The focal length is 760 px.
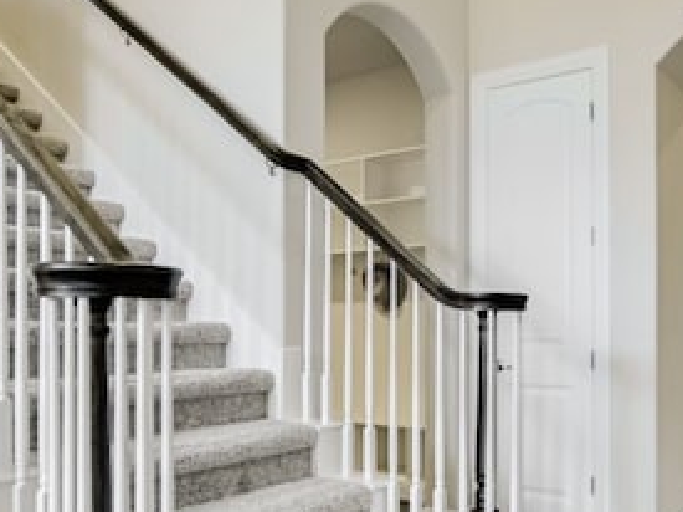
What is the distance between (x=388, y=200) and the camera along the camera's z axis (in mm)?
5147

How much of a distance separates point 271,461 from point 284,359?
49 centimetres

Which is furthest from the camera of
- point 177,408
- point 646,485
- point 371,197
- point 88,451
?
point 371,197

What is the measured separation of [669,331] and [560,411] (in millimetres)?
656

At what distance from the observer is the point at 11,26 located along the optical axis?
464 centimetres

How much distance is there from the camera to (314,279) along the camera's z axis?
3.07m

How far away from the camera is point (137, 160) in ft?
12.2

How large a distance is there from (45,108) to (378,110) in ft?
7.74

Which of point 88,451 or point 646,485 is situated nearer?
point 88,451

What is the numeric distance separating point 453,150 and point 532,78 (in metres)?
0.54

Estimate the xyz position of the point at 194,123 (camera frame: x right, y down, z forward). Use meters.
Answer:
(-0.60, -0.55, 3.43)

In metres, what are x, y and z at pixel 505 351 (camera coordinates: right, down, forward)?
(0.83, 0.48, 3.72)

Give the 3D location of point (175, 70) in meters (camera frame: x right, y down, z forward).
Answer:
(-0.61, -0.68, 3.05)

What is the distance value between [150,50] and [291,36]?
54 centimetres

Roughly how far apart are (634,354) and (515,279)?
2.36 feet

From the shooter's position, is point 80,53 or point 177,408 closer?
point 177,408

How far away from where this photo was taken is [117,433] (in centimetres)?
141

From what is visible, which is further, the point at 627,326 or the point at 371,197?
the point at 371,197

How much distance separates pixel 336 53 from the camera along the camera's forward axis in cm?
551

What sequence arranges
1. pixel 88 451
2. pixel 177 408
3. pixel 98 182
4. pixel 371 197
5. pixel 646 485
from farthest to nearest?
1. pixel 371 197
2. pixel 98 182
3. pixel 646 485
4. pixel 177 408
5. pixel 88 451

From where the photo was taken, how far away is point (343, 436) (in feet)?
9.01

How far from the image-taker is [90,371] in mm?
1373

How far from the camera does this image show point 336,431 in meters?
2.78
